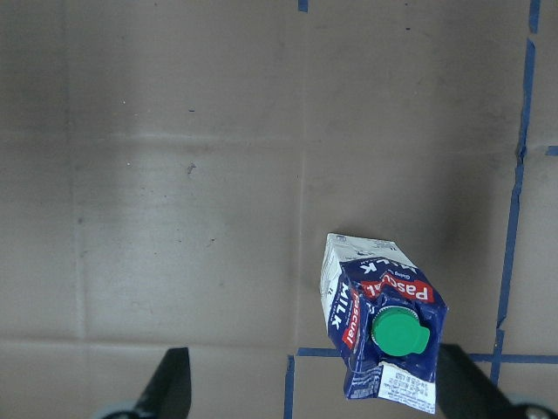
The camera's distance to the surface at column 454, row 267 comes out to 45.2 cm.
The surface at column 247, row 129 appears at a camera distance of 43.4 cm.
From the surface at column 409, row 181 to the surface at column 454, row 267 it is 11.1 cm.
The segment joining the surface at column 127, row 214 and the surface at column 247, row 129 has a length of 16.3 cm.
